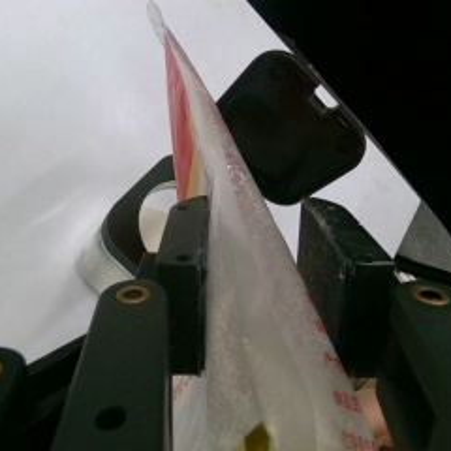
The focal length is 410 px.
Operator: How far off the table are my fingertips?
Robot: ~18.4 cm.
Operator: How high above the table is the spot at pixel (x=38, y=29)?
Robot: ~0.0 cm.
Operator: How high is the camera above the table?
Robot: ~27.2 cm.
